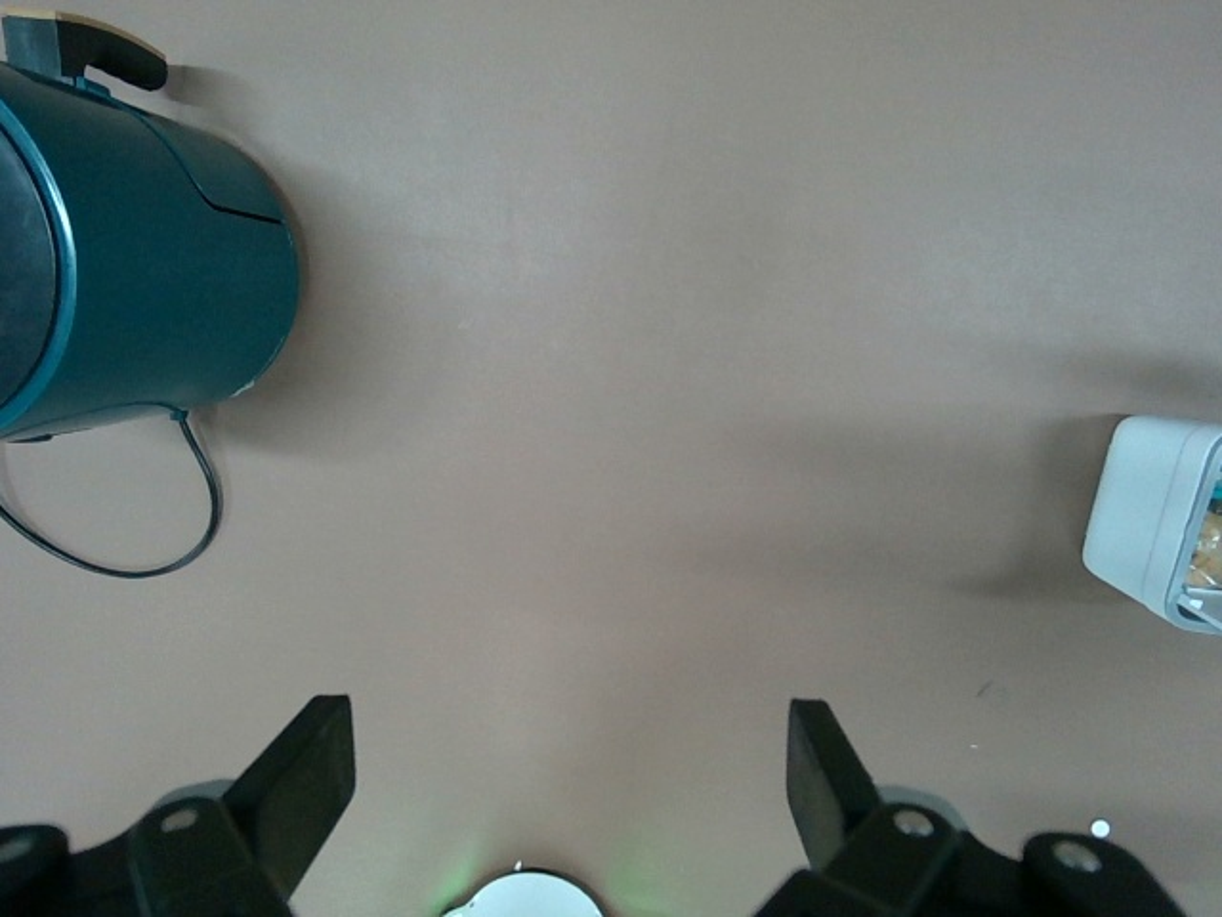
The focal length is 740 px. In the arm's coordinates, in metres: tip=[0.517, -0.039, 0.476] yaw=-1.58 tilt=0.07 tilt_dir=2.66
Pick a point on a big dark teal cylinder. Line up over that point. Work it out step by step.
Big dark teal cylinder: pixel (172, 295)
Spot straight below the gripper: (624, 452)
Error right in the picture ≈ -0.273 m
Error up in the picture ≈ 0.127 m
Picture right, in the arm's axes = (cos(yaw), sin(yaw)) = (cos(-1.58), sin(-1.58)) = (-0.009, -1.000)
Picture up, in the arm's axes = (-sin(yaw), cos(yaw)) = (1.000, -0.009)
Move = error right × picture right + error up × picture up = -0.273 × (-0.009, -1.000) + 0.127 × (1.000, -0.009) = (0.129, 0.272) m
New position = tip + move = (0.517, -0.039) + (0.129, 0.272) = (0.646, 0.233) m
Distance to move = √(0.129² + 0.272²) = 0.301 m
Lined up before the move (within 0.02 m)? 0.301 ≥ 0.02, so no
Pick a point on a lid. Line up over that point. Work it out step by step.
Lid: pixel (35, 314)
Spot straight below the gripper: (624, 452)
Error right in the picture ≈ -0.294 m
Error up in the picture ≈ 0.112 m
Picture right, in the arm's axes = (cos(yaw), sin(yaw)) = (cos(-1.58), sin(-1.58)) = (-0.009, -1.000)
Picture up, in the arm's axes = (-sin(yaw), cos(yaw)) = (1.000, -0.009)
Move = error right × picture right + error up × picture up = -0.294 × (-0.009, -1.000) + 0.112 × (1.000, -0.009) = (0.115, 0.293) m
New position = tip + move = (0.517, -0.039) + (0.115, 0.293) = (0.632, 0.254) m
Distance to move = √(0.115² + 0.293²) = 0.315 m
Lined up before the move (within 0.02 m)? 0.315 ≥ 0.02, so no
